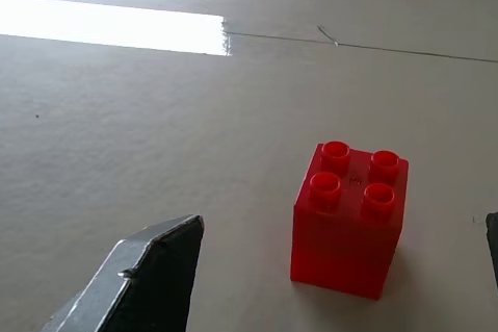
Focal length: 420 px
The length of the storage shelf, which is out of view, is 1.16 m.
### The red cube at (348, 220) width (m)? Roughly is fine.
~0.03 metres

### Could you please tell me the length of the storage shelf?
1.16 m

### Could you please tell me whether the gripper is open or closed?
It is open.

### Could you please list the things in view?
A red toy brick, dark gripper fingers and a pale grey surface

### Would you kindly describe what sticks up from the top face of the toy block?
Four round, hollow studs

